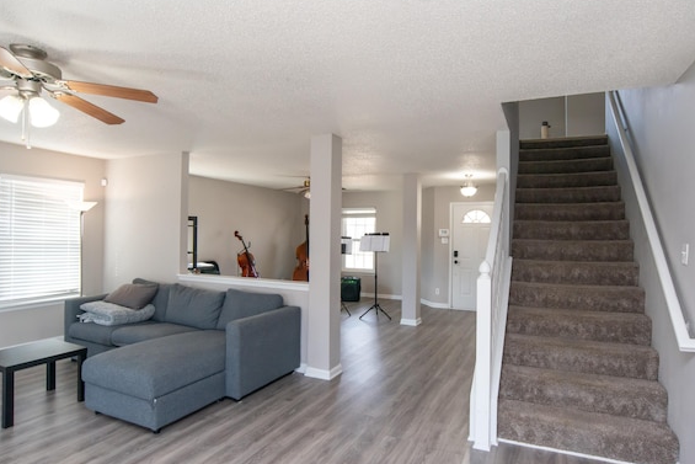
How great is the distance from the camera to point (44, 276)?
194 inches

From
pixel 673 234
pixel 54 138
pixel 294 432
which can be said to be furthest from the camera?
pixel 54 138

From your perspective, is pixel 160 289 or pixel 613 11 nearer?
pixel 613 11

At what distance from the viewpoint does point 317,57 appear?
2.23m

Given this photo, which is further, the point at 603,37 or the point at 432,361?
the point at 432,361

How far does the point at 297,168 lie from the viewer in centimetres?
604

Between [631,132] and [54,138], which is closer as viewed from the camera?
[631,132]

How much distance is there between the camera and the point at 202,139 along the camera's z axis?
14.0 ft

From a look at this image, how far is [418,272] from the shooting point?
629 cm

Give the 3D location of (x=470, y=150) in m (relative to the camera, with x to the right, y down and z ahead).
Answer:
(1.41, -0.93, 4.58)

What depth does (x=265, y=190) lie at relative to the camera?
8.61 meters

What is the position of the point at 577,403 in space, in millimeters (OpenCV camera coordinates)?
(1552, 1151, 2696)

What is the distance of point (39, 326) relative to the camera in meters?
4.88

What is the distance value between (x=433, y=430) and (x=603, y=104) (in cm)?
584

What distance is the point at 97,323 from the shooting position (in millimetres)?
4209

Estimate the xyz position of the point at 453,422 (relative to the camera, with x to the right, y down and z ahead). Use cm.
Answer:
(80, 143, 305)

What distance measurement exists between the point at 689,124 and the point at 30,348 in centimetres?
497

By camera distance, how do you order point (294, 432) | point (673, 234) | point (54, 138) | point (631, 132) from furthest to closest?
point (54, 138) → point (631, 132) → point (294, 432) → point (673, 234)

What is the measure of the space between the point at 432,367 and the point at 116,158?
4.73m

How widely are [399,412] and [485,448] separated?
30.6 inches

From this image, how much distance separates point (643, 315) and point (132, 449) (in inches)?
147

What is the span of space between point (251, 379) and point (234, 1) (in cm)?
290

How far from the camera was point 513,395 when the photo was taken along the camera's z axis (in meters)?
2.85
